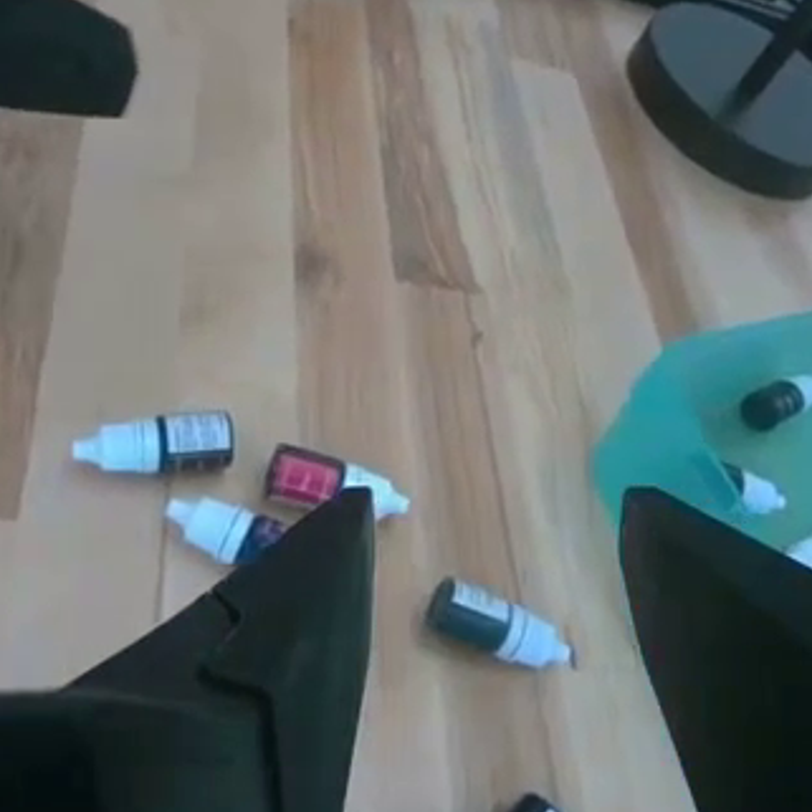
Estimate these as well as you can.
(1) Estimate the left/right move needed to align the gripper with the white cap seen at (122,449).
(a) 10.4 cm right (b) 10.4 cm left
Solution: (b)
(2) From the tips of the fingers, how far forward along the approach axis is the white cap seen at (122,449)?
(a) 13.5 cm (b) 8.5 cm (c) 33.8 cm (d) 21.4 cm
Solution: (a)
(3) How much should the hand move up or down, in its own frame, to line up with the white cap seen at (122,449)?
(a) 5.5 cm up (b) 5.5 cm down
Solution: (b)
